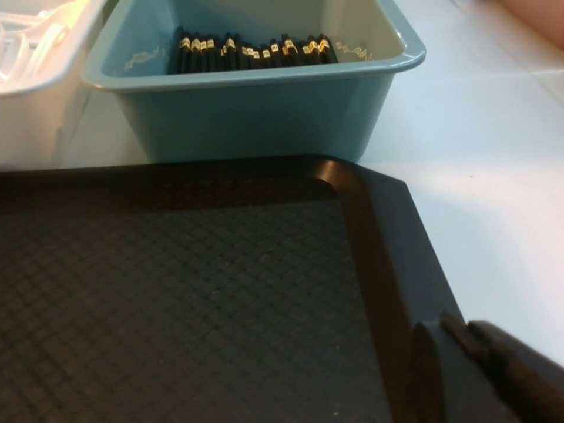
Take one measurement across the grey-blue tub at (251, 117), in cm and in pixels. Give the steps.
Real size ~ 20.4 cm
Edges: (86, 81), (391, 81)
Size in the image = 391 - 86 = 305 px
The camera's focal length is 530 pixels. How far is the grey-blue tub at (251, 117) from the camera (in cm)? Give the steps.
Depth = focal length * real size / size in the image = 530 * 20.4 / 305 = 35.4 cm
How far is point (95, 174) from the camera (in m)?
0.402
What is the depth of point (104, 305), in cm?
31.2
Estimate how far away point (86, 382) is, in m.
0.272
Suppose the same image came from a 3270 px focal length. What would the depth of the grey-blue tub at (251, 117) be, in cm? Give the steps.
Depth = focal length * real size / size in the image = 3270 * 20.4 / 305 = 218.7 cm
